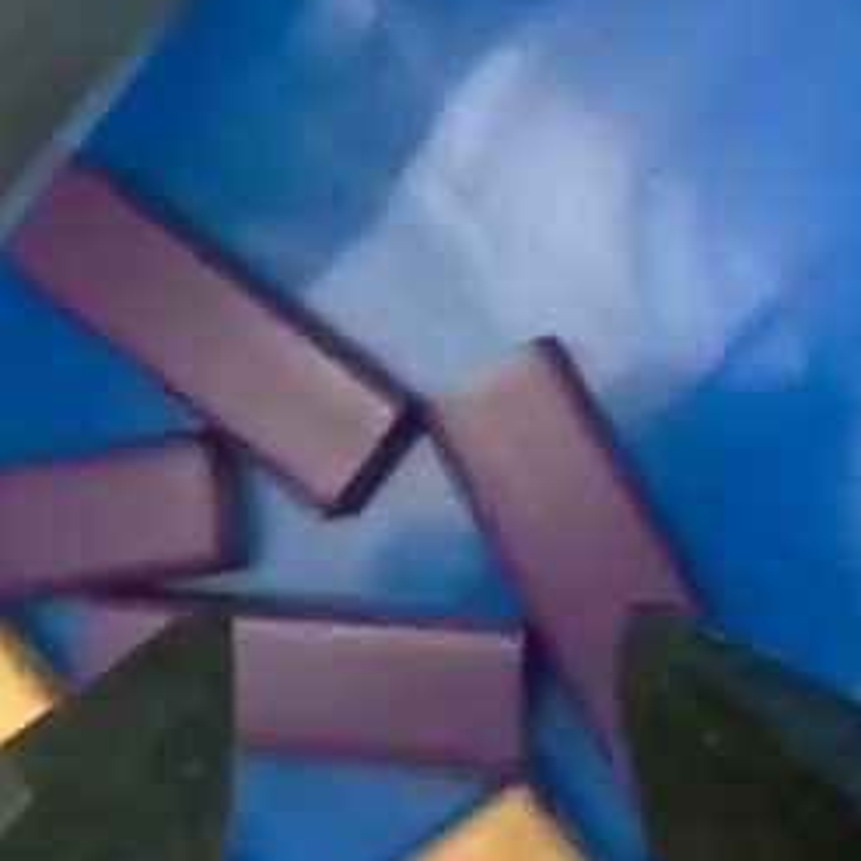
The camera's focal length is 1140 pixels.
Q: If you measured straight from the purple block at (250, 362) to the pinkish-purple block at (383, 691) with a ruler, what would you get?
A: Roughly 2.3 inches in a straight line.
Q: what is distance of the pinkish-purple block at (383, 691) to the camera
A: It's roughly 7.2 inches from the lens.
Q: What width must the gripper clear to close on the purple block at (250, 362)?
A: My estimate is 0.9 inches.
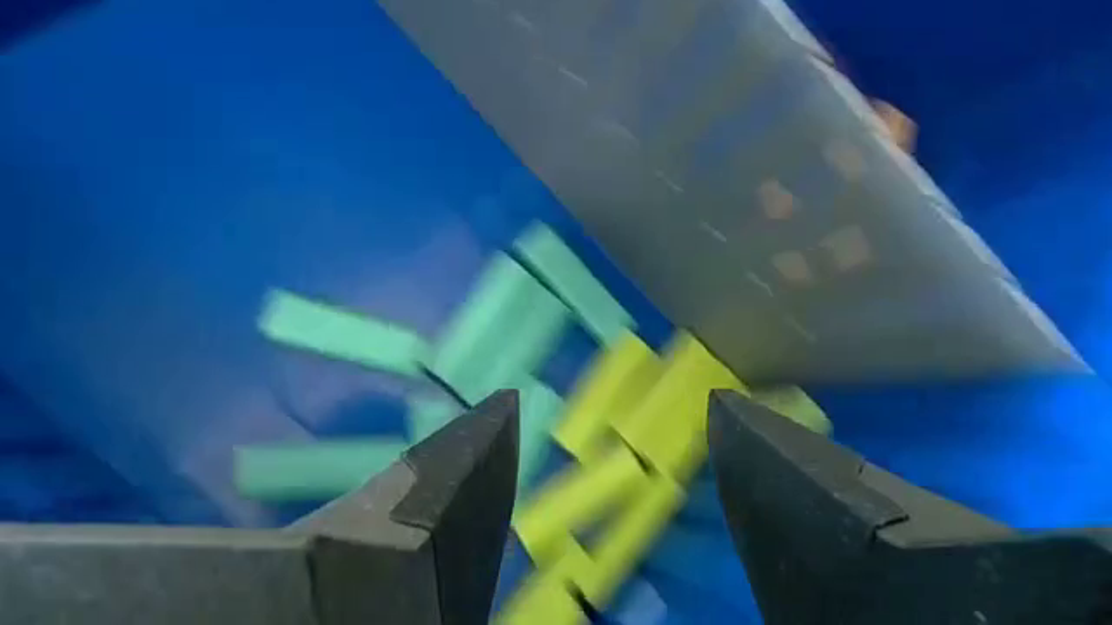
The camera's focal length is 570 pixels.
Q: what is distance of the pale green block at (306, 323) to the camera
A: It's roughly 10.8 inches from the lens.
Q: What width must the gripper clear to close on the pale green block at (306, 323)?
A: My estimate is 0.9 inches.
